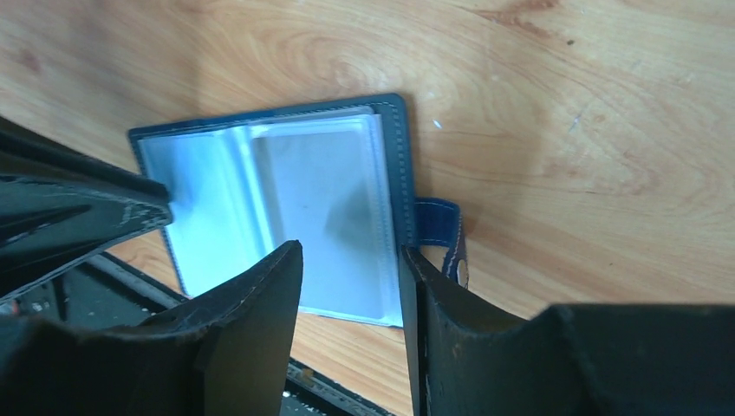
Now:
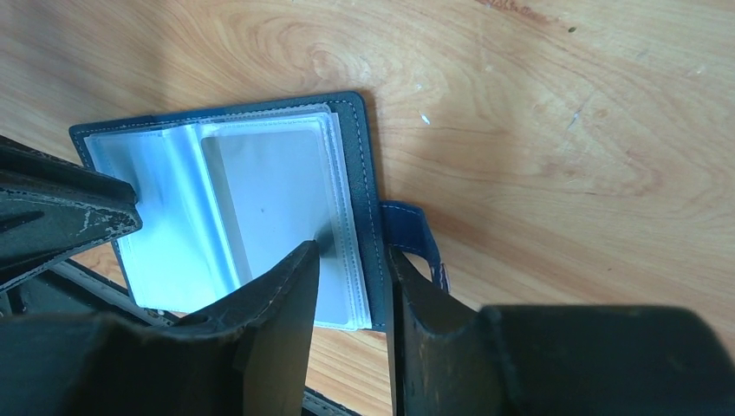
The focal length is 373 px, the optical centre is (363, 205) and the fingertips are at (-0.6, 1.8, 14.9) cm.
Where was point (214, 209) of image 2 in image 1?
[258, 204]
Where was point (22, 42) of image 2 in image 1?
[73, 55]
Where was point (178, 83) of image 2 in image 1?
[213, 92]
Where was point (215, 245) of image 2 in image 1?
[258, 237]
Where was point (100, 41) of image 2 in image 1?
[144, 54]
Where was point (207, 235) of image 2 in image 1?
[250, 228]
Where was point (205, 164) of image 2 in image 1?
[254, 162]
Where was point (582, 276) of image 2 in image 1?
[584, 271]
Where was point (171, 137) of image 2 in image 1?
[222, 137]
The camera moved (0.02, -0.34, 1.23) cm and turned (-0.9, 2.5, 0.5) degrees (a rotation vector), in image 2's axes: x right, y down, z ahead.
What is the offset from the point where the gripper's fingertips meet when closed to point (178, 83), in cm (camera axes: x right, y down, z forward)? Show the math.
In image 1: (213, 92)
Lens distortion: small
Corrected for the turn = (213, 92) rotated by (0.9, -2.5, -0.5) degrees = (192, 85)
Parallax in x = 192 - 178 = 14 px
Pixels from centre = 192 - 363 = -171 px
Depth = (focal length * move right - pixels from centre * move ahead) / parallax = (373 * 0.02 - (-171) * 1.23) / 14 = (7.46 - (-210.33)) / 14 = 217.79 / 14 = 15.6 cm
Right of the camera = (x - centre x) * depth / focal length = (178 - 363) * 15.6 / 373 = -7.7 cm
Down from the camera = (y - centre y) * depth / focal length = (83 - 205) * 15.6 / 373 = -5.1 cm
From the fingertips = (right, down, depth) - fingertips = (-7.7, -5.1, 15.6) - (-0.6, 1.8, 14.9) = (-7.1, -6.9, 0.7) cm
Would the fingertips close on that exact spot? no
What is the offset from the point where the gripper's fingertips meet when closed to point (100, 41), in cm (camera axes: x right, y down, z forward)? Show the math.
In image 1: (144, 54)
Lens distortion: small
Corrected for the turn = (144, 54) rotated by (0.9, -2.5, -0.5) degrees = (119, 45)
Parallax in x = 119 - 100 = 19 px
Pixels from centre = 119 - 363 = -244 px
Depth = (focal length * move right - pixels from centre * move ahead) / parallax = (373 * 0.02 - (-244) * 1.23) / 19 = (7.46 - (-300.12)) / 19 = 307.58 / 19 = 16.2 cm
Right of the camera: about -11.6 cm
Down from the camera: about -7.3 cm
From the fingertips = (right, down, depth) - fingertips = (-11.6, -7.3, 16.2) - (-0.6, 1.8, 14.9) = (-11.0, -9.1, 1.3) cm
Would the fingertips close on that exact spot? no
